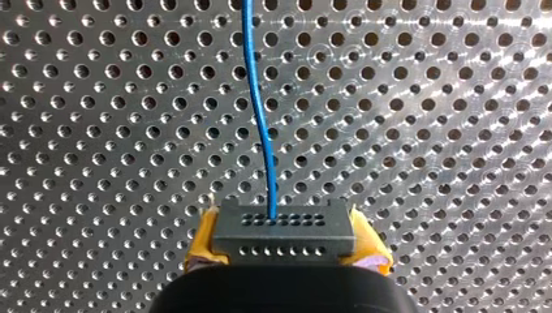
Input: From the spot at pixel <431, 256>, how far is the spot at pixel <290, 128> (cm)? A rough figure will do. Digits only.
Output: 15
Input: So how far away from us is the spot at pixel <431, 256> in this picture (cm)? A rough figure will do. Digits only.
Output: 31
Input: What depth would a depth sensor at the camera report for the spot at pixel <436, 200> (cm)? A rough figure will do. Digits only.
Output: 28
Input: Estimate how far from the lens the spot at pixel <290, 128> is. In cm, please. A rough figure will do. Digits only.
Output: 26
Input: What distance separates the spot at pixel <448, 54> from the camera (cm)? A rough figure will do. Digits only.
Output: 24
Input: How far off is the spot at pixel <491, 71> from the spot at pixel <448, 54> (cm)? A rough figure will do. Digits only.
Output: 3
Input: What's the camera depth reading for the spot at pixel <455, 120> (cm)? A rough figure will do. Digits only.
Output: 26
